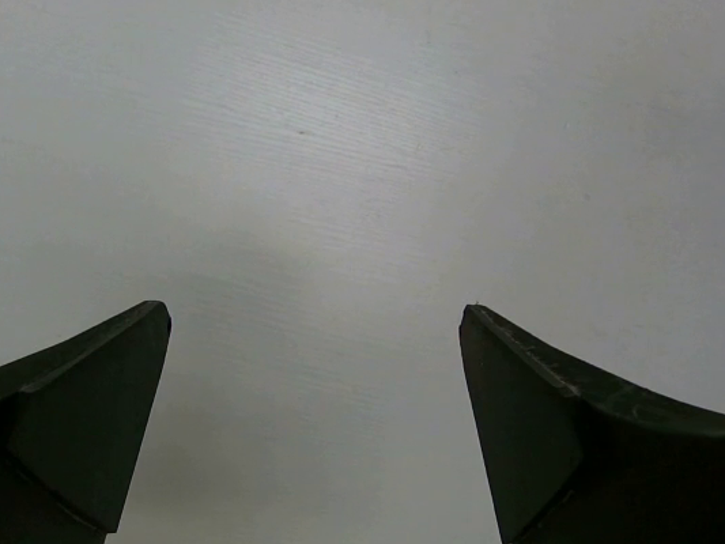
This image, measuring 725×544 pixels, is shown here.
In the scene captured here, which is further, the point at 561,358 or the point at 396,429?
the point at 396,429

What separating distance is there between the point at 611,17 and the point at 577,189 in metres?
0.127

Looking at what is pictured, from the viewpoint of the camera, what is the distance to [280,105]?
0.342 metres

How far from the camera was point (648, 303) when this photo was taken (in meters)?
0.410

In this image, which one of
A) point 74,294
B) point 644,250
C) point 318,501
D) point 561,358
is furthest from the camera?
point 644,250

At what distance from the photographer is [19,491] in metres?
0.080

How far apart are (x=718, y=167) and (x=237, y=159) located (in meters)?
0.358

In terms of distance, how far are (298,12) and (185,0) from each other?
7.2 cm

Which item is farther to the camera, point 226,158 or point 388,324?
point 388,324

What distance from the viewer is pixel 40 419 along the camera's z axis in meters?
0.085

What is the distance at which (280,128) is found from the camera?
13.52 inches

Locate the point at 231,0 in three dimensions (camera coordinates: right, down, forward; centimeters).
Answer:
(-8.4, -17.4, 33.0)

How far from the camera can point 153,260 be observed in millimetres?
334

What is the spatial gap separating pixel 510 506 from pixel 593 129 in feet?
1.130

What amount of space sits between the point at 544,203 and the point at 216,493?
0.302 m

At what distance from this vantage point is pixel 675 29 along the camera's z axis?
1.303 ft

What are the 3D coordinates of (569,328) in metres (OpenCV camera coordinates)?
(0.150, 0.041, 0.398)

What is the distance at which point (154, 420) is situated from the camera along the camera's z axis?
13.50 inches

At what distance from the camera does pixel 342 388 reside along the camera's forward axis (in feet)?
1.203

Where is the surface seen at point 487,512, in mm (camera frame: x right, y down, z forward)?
(90, 174, 397)

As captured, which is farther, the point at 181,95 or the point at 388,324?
the point at 388,324

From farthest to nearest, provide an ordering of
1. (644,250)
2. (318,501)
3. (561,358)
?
(644,250) → (318,501) → (561,358)

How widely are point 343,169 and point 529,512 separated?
0.921 feet
